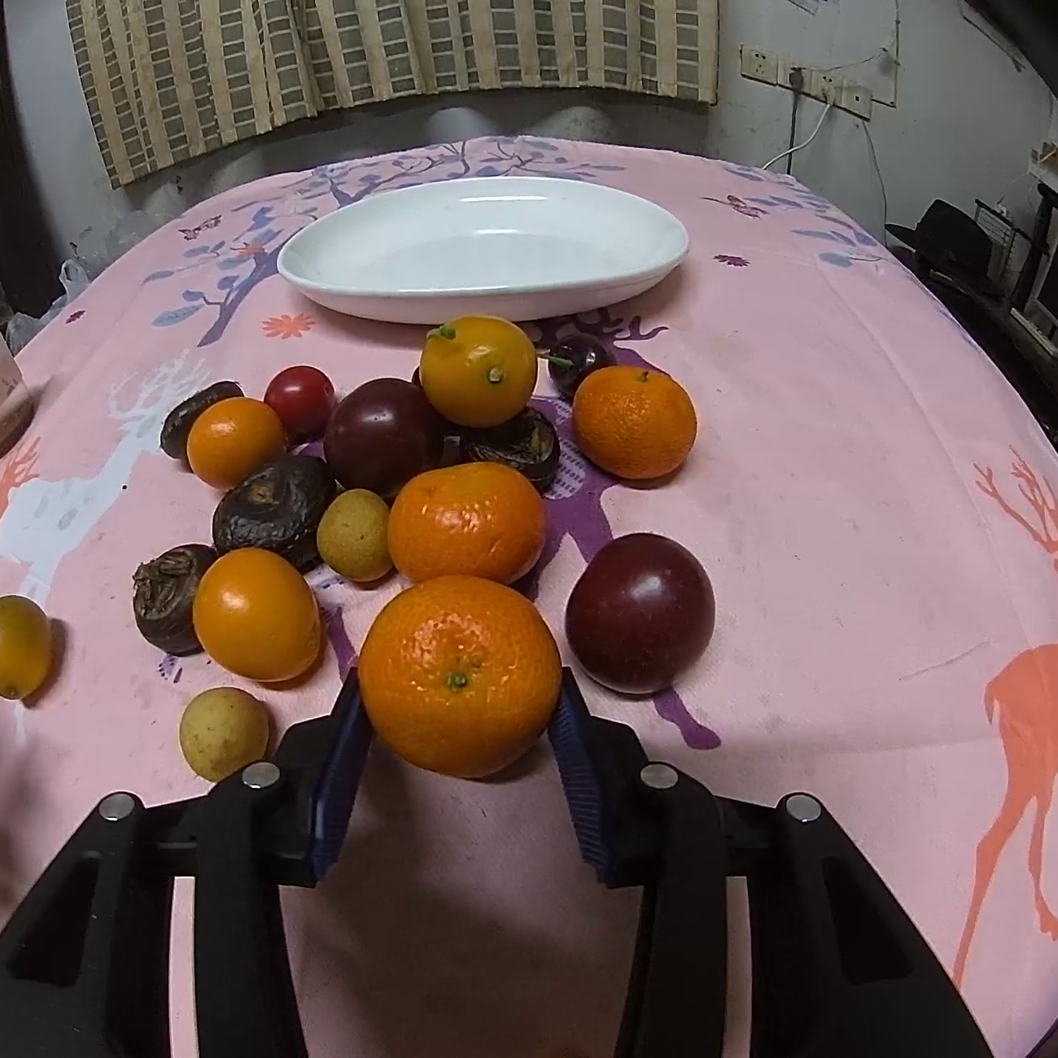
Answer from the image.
> Moving the pink cloth at (872, 670) away from the photo's centre by pushing: which side is the pusher on, left or right?
Left.
> If pixel rows were numbered from the bottom of the photo upward, which of the red tomato at (303, 398) or the orange at (461, 670) would sit on a higher-numbered row?
The red tomato.
